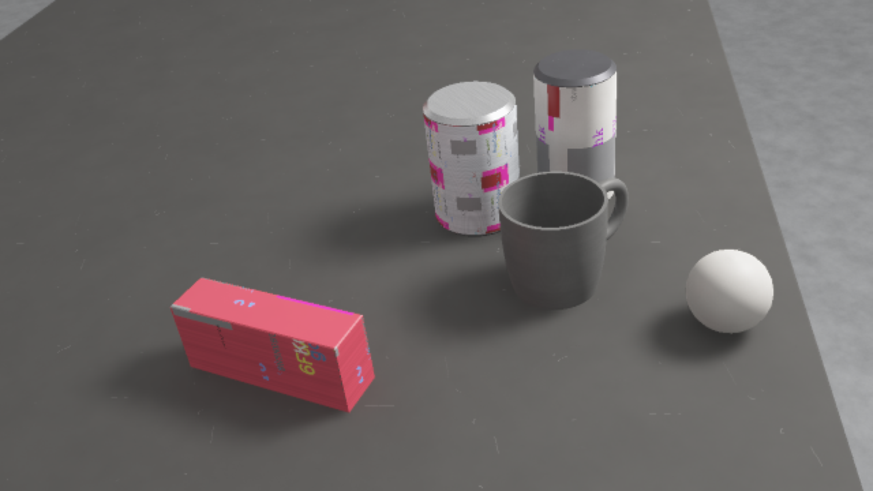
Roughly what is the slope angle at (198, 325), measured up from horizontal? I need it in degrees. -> 90
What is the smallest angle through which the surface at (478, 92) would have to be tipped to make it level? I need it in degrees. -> 0
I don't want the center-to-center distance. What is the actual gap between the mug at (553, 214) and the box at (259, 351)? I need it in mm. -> 122
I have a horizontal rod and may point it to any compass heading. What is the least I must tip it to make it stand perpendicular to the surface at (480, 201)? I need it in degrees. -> 0
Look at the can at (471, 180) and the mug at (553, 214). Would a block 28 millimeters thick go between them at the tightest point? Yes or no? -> yes
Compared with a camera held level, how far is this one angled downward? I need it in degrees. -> 35
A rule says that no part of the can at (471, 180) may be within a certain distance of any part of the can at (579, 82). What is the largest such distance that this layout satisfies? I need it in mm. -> 19
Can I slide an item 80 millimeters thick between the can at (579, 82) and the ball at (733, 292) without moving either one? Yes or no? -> yes
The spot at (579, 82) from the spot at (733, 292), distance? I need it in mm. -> 207
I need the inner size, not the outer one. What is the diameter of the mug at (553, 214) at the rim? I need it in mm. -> 73
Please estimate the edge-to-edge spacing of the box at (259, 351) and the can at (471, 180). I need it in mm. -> 172
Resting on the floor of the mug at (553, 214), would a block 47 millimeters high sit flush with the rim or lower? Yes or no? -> yes
